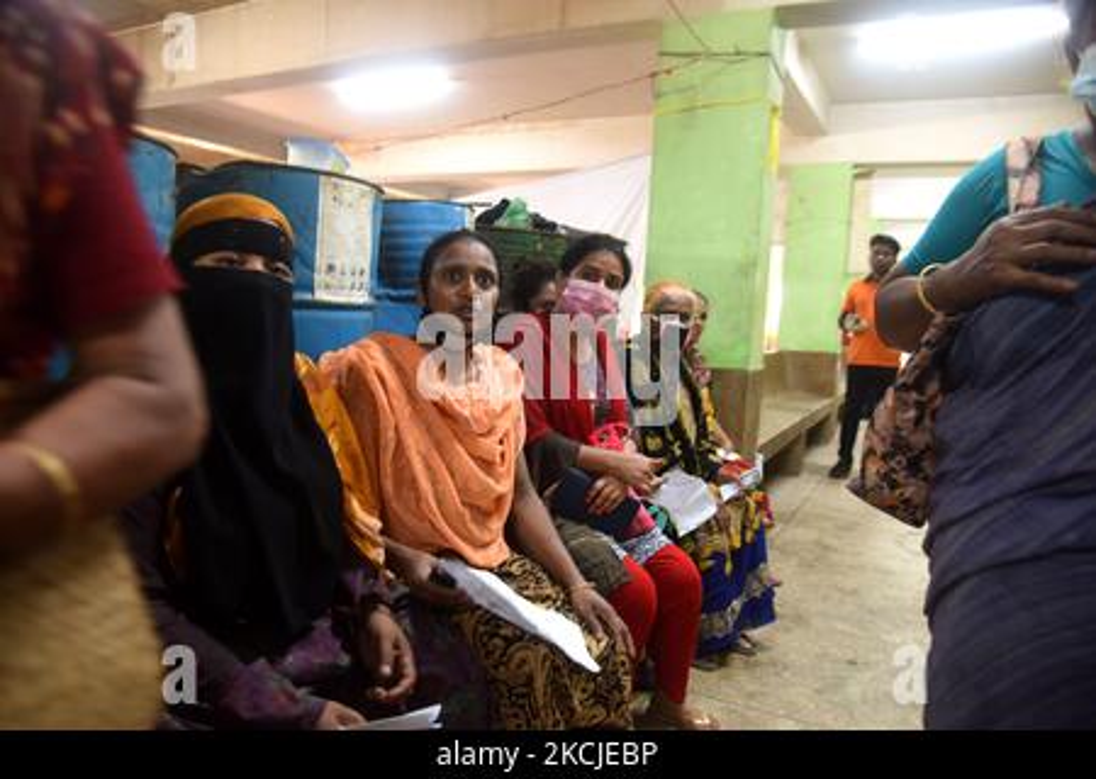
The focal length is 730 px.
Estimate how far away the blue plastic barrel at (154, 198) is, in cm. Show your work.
Edges: (164, 143), (161, 249)
Physical size ≈ 21.3 cm
Size in the image = √((164 - 161)² + (249 - 143)²) = 106 px
Depth = focal length × physical size / size in the image = 730 × 21.3 / 106 = 146.7 cm
